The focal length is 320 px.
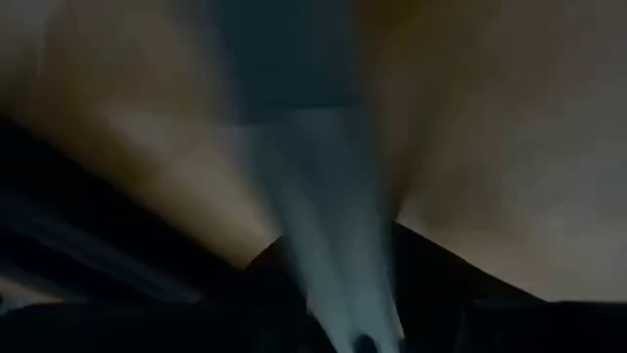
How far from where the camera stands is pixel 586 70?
0.070m

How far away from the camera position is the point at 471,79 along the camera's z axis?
0.075 m

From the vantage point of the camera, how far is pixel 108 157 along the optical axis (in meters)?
0.106

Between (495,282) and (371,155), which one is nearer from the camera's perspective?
(495,282)

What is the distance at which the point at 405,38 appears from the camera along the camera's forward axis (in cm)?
7.0

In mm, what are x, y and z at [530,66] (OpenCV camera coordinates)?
(49, -26, 71)

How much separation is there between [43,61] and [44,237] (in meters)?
0.065

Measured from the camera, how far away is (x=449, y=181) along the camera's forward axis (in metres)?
0.101

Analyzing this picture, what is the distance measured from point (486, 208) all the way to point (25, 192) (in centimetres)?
15.4

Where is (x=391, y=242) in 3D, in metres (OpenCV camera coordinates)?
(0.023, 0.019, 0.095)

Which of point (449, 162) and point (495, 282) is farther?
point (449, 162)

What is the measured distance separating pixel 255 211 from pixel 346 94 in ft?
0.190

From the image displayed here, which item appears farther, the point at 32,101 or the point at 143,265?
the point at 143,265

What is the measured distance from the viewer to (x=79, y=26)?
7.5cm

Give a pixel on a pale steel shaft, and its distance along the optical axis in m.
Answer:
(323,186), 0.102 m

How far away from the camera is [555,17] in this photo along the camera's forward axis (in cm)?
6.3

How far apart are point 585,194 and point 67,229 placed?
173mm

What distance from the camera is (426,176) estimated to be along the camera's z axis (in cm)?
9.9
